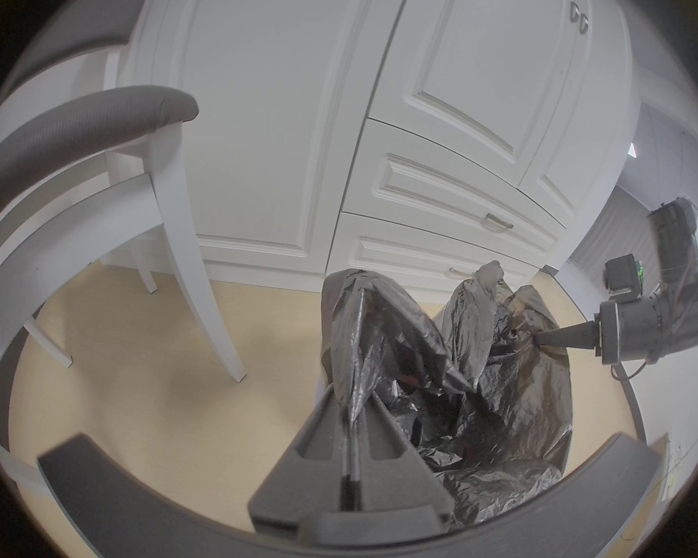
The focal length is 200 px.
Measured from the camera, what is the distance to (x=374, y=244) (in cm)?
46.1

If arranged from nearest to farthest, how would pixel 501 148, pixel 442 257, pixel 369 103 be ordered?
1. pixel 369 103
2. pixel 501 148
3. pixel 442 257

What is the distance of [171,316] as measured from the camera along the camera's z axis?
384 mm

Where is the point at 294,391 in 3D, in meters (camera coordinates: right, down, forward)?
(-0.112, 0.229, 0.357)

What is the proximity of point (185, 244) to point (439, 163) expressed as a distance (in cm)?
42.1

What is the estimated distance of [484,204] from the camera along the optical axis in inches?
15.58

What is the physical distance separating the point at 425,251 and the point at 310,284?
0.32m

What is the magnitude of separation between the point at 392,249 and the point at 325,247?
16.5cm

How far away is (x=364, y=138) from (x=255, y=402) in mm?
526

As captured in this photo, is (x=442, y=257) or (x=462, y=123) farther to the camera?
(x=442, y=257)

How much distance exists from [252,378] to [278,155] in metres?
0.43

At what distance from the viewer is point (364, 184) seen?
0.36 meters

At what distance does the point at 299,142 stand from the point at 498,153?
40.6 cm

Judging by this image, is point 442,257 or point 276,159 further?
point 442,257

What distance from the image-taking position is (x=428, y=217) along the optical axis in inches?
16.38

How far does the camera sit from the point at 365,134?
29.2 centimetres

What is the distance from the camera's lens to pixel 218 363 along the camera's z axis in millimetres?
349

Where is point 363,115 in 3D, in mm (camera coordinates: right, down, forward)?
(24, -273, 270)

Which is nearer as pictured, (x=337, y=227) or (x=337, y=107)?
(x=337, y=107)

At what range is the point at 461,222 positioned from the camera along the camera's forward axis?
430mm

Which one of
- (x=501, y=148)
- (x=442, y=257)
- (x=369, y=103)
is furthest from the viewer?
(x=442, y=257)

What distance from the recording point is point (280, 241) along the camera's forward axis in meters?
0.43

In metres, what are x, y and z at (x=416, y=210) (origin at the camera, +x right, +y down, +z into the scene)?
(0.147, -0.151, 0.403)
